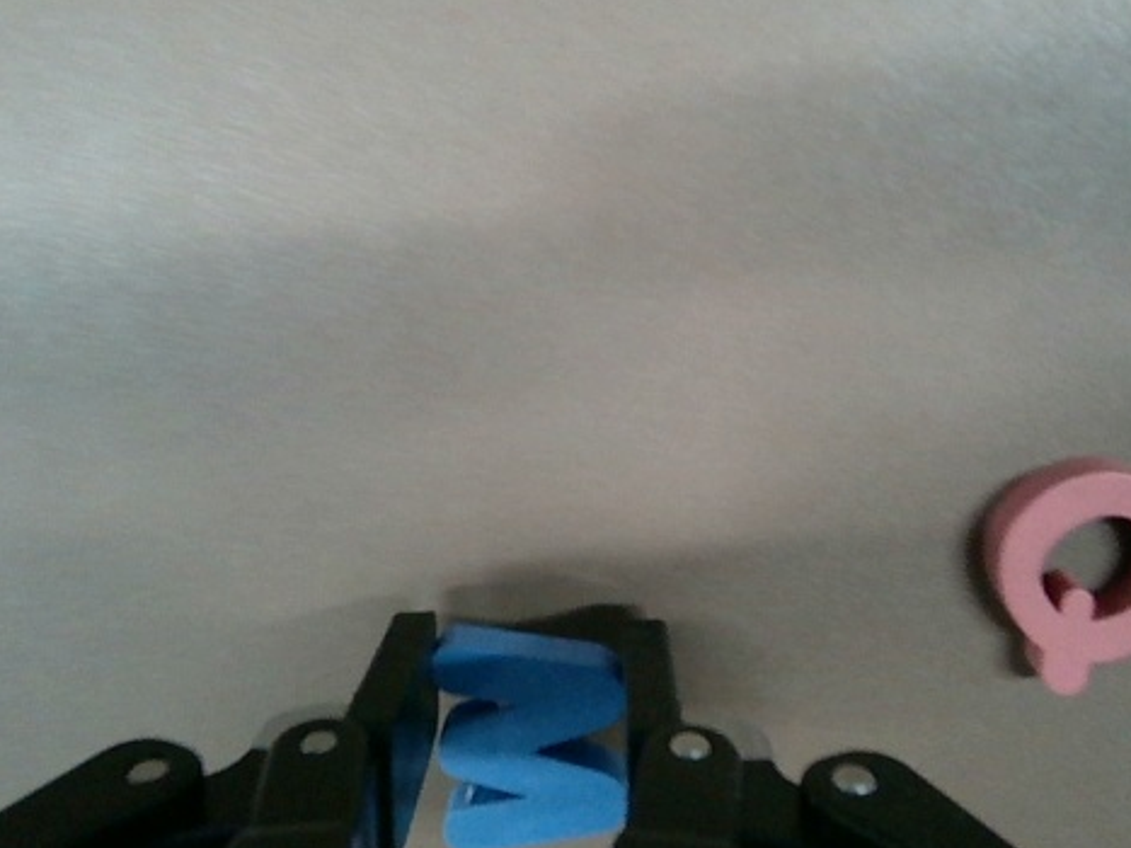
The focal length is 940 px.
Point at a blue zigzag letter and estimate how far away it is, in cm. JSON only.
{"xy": [538, 783], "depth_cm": 14.6}
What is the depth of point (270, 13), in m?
0.15
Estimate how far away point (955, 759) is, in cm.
16.5
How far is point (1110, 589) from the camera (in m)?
0.16
